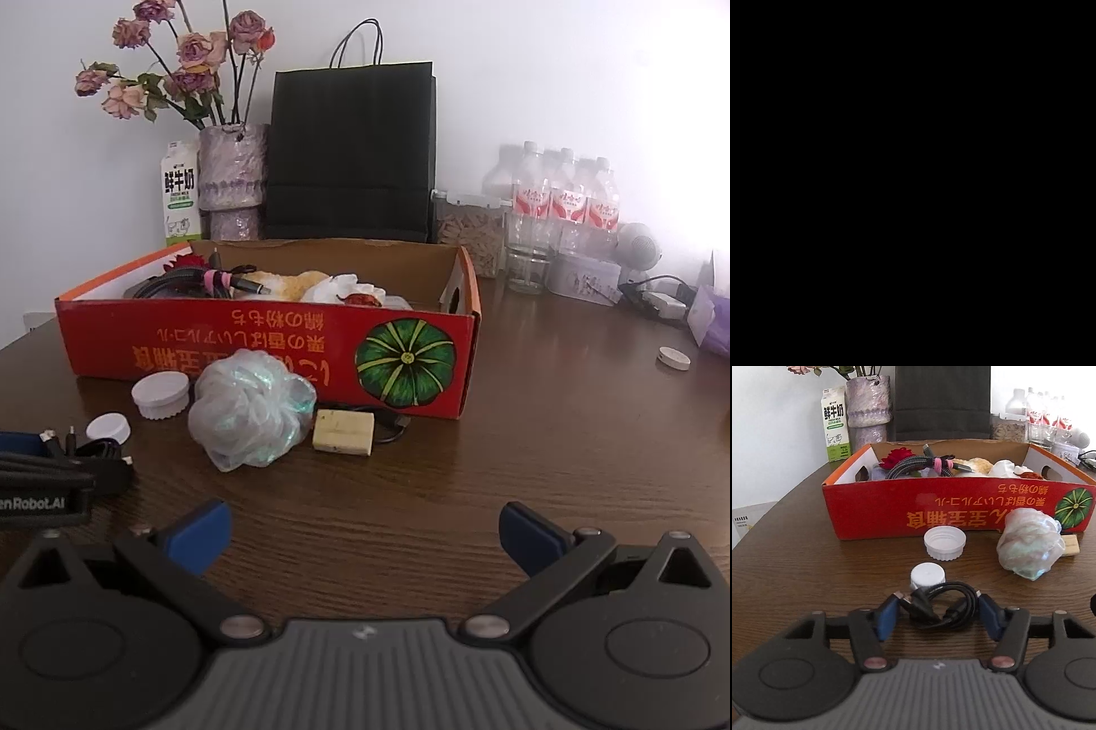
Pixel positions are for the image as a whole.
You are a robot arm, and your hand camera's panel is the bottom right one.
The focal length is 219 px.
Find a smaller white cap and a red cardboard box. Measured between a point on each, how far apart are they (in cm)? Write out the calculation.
Smaller white cap: pixel (928, 574), depth ≈ 18.7 cm
Red cardboard box: pixel (872, 509), depth ≈ 21.8 cm
Difference in the image plane ≈ 8.6 cm
Depth difference = 21.8 − 18.7 = 3.1 cm
Distance = √(difference in the image plane² + depth difference²) = √(8.6² + 3.1²) = 9.1 cm
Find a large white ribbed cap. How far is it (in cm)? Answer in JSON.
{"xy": [944, 543], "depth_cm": 21.2}
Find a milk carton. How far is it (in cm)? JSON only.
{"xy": [835, 425], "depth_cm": 51.7}
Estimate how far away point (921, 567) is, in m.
0.194
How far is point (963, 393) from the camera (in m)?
0.473
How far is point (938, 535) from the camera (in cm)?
22.2
